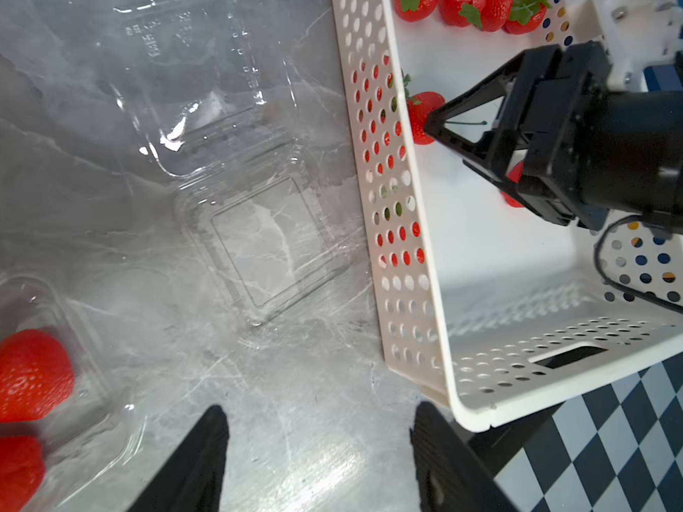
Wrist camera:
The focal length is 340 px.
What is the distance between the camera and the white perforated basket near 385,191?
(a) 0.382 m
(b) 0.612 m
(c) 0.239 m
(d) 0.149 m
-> (c) 0.239 m
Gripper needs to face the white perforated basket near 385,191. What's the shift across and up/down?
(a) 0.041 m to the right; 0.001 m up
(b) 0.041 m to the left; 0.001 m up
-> (a) 0.041 m to the right; 0.001 m up
